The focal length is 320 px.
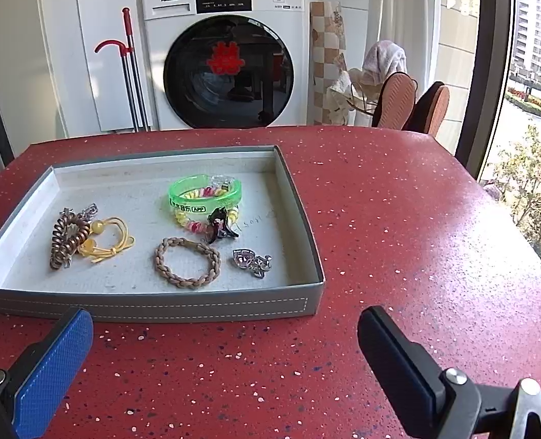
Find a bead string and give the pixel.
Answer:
(194, 224)

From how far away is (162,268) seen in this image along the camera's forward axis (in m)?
0.24

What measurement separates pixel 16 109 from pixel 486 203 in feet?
4.11

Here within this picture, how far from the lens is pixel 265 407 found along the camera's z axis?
167 millimetres

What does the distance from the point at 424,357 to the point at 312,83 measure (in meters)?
1.29

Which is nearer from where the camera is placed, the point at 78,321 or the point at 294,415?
the point at 78,321

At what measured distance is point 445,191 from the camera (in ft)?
1.21

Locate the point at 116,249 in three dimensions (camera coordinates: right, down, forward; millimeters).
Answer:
(-134, 27, 252)

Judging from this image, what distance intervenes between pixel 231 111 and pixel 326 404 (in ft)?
3.80

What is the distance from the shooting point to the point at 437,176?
39.6 cm

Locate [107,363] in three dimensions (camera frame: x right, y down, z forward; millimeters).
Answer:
(-108, 99, 178)

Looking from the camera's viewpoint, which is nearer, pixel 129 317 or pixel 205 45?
pixel 129 317

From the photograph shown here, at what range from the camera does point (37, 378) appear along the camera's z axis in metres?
0.06

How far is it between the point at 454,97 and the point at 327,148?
125.2 cm

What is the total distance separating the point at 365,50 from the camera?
3.853ft

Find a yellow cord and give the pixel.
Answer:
(110, 244)

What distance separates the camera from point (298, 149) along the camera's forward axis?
437 millimetres

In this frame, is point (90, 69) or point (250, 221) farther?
point (90, 69)

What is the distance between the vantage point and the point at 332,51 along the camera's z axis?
1.13 meters
